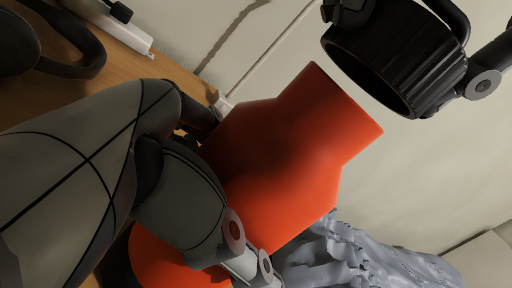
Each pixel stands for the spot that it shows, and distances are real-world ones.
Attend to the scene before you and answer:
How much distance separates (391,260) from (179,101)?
4.041ft

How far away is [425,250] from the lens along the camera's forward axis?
1.76 metres

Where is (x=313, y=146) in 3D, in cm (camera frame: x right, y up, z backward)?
(3.0, -0.1, -13.1)

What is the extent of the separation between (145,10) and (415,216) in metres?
1.60

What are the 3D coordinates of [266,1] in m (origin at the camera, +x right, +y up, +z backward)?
(0.025, 0.339, -0.592)

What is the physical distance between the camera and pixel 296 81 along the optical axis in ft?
0.46

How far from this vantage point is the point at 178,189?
0.08 metres

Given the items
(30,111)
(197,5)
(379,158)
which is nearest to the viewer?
(30,111)

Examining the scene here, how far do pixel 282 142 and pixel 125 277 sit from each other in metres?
0.15

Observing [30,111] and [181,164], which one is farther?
[30,111]

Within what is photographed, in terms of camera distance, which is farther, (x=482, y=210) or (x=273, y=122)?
(x=482, y=210)

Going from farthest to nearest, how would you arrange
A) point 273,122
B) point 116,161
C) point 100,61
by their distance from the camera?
1. point 100,61
2. point 273,122
3. point 116,161

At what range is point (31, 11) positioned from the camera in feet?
1.20

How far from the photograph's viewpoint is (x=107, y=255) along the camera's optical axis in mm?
208

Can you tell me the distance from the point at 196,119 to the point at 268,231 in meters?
0.08

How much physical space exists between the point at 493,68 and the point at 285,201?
127mm

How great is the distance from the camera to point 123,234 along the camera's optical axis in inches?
7.95

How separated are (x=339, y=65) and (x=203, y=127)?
101mm

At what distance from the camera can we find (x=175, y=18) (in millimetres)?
579

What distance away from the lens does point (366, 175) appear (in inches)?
42.84

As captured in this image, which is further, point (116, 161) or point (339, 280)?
point (339, 280)

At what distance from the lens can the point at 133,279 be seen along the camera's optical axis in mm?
174

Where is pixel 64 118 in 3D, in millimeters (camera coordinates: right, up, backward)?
(-52, 7, -67)
